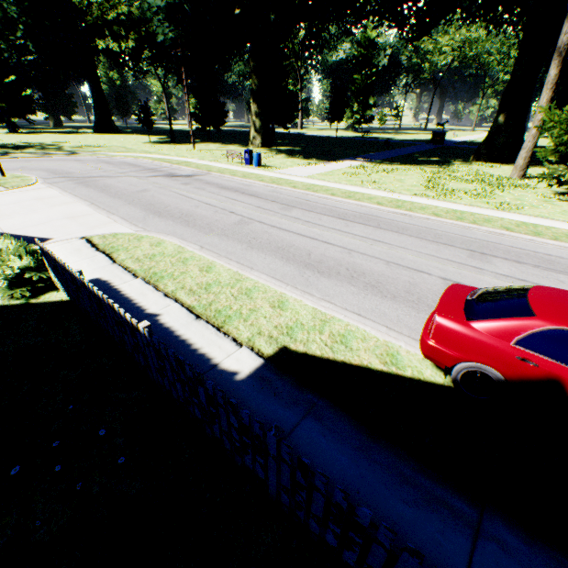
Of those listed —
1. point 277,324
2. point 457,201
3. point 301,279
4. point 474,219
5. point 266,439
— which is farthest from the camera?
point 457,201

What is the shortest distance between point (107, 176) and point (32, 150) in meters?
20.5

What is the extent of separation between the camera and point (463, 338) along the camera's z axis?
4.34 m

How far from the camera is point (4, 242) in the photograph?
26.9 feet

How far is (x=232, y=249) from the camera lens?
9.74 meters

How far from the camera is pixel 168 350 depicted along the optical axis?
12.4 ft

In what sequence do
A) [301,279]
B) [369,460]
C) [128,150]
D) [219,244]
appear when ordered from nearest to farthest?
[369,460] → [301,279] → [219,244] → [128,150]

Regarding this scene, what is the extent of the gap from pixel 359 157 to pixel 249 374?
30482 mm

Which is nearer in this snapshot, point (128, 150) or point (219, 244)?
point (219, 244)

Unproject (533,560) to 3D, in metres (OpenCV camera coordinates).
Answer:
(2.51, 2.77, 2.93)

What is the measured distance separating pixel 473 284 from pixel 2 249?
12.6 m

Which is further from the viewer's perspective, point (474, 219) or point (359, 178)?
point (359, 178)

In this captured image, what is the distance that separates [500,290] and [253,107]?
37643mm

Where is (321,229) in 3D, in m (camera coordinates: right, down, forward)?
(1.47, -2.11, 11.42)

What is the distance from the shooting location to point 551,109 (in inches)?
589

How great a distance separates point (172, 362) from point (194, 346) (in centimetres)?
169

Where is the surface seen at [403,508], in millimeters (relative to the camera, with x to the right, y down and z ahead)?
(1347, 2538, 3304)

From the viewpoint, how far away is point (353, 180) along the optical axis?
65.5 feet

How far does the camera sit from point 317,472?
2.50 meters

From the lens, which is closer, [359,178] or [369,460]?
[369,460]

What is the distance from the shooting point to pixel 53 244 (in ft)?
31.5

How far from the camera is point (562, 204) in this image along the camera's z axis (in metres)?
15.3

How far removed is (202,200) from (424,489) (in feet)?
47.2
